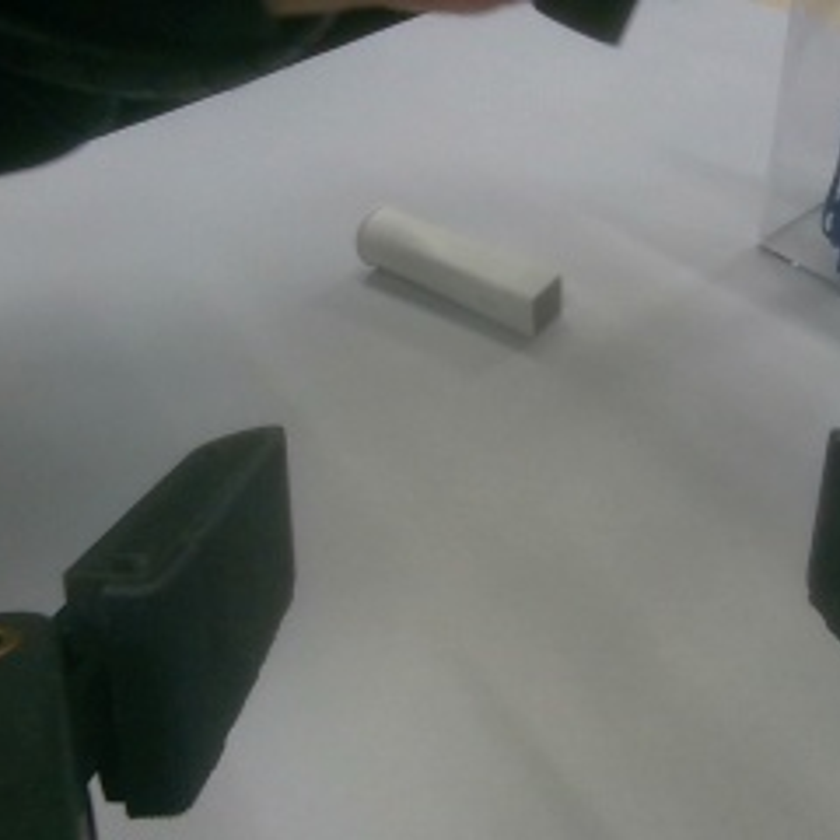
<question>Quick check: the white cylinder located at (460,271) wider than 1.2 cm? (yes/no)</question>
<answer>yes</answer>
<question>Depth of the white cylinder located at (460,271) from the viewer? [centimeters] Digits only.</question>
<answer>28.6</answer>
